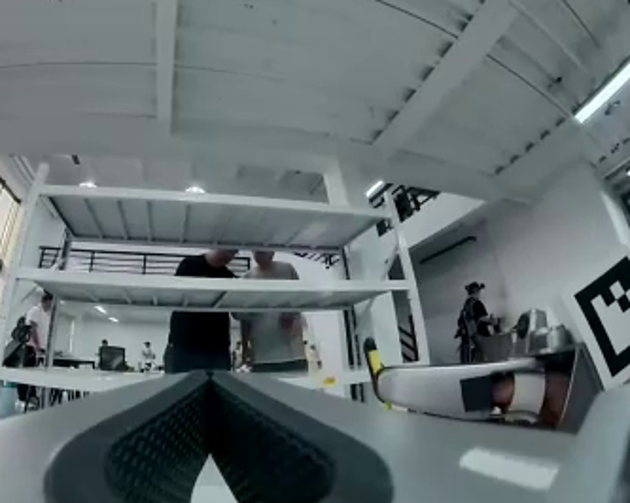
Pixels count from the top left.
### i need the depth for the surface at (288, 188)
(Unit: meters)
5.068

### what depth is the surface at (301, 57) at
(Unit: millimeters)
1679

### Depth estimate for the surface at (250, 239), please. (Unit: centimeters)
176.6

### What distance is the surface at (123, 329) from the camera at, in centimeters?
574.7

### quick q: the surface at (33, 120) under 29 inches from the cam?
No.

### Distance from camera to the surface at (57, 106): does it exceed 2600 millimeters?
No.

